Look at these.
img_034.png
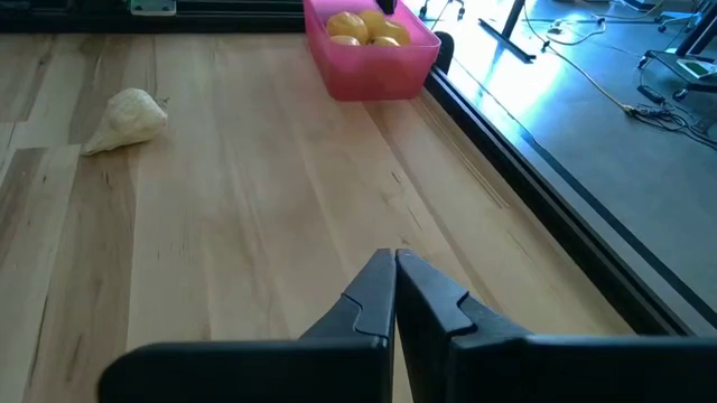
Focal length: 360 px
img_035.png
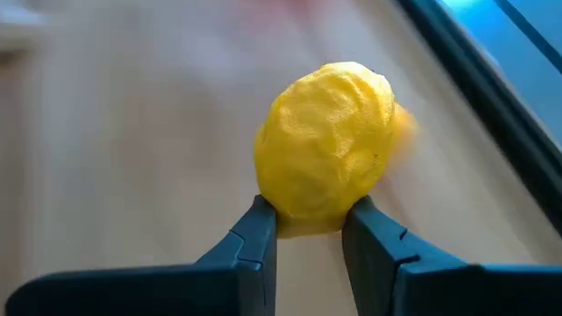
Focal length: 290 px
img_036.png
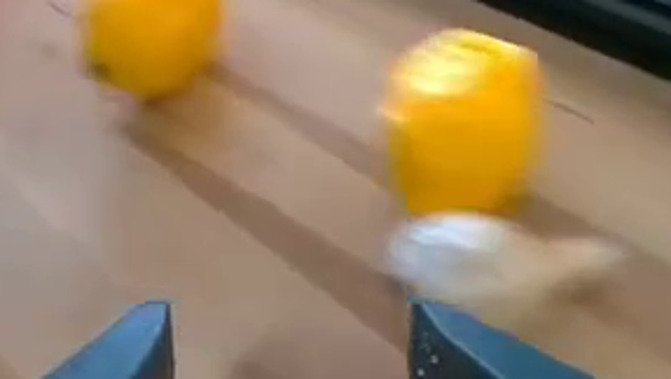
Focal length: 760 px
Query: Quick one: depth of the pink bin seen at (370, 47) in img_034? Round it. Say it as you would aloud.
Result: Thirty-seven centimetres
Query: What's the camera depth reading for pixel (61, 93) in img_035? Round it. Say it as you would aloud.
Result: Twenty-four centimetres
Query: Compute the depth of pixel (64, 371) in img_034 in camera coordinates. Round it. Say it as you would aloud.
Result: Nineteen centimetres
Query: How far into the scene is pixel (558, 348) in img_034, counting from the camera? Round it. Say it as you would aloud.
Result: Three centimetres
